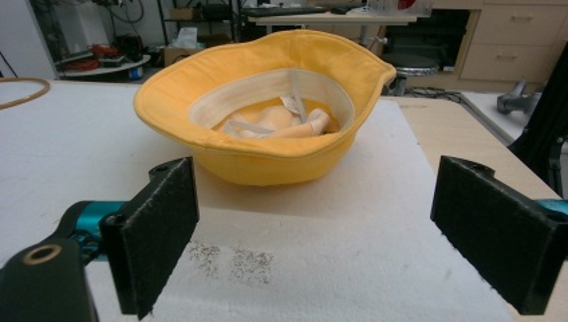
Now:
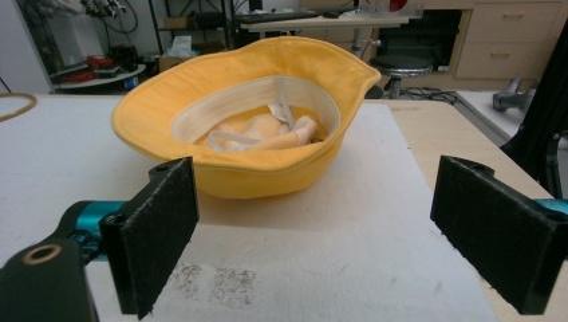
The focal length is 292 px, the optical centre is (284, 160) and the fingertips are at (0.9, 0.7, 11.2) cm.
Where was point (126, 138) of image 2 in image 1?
[151, 122]
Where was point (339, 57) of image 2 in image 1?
[353, 51]
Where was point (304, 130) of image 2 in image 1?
[318, 122]
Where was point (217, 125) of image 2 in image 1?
[231, 115]
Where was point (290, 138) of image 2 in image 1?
[305, 129]
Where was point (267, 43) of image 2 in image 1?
[282, 36]
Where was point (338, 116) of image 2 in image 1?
[352, 110]
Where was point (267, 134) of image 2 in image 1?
[280, 125]
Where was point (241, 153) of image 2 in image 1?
[262, 140]
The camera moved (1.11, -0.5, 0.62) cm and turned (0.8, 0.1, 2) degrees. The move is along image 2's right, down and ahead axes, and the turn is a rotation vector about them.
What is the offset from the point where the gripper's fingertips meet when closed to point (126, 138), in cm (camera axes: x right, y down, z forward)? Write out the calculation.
In image 1: (151, 122)
Lens distortion: small
Without the rotation = (151, 122) rotated by (-0.8, -0.1, -2) degrees = (149, 131)
Disparity in x = 149 - 126 = 23 px
Pixels from centre = 149 - 284 = -135 px
Depth = (focal length × move right - pixels from centre × move ahead) / disparity = (292 × 1.11 - (-135) × 0.62) / 23 = (324.12 - (-83.7)) / 23 = 407.82 / 23 = 17.7 cm
Right of the camera = (x - centre x) × depth / focal length = (126 - 284) × 17.7 / 292 = -9.6 cm
Down from the camera = (y - centre y) × depth / focal length = (138 - 160) × 17.7 / 292 = -1.3 cm
From the fingertips = (right, down, depth) - fingertips = (-9.6, -1.3, 17.7) - (0.9, 0.7, 11.2) = (-10.5, -2.0, 6.5) cm
If I closed now, would that point be between the fingertips? no
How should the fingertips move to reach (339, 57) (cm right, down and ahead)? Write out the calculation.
In image 1: (353, 51)
Lens distortion: small
Without the rotation = (353, 51) rotated by (-0.8, -0.1, -2) degrees = (348, 53)
Disparity in x = 348 - 339 = 9 px, too small to triangulate
Depth by eye ≈ 28.5 cm
Right of the camera = (x - centre x) × depth / focal length = (339 - 284) × 28.5 / 292 = 5.4 cm
Down from the camera = (y - centre y) × depth / focal length = (57 - 160) × 28.5 / 292 = -10.1 cm
From the fingertips = (right, down, depth) - fingertips = (5.4, -10.1, 28.5) - (0.9, 0.7, 11.2) = (4.5, -10.8, 17.3) cm
If I closed now, would that point be between the fingertips? no
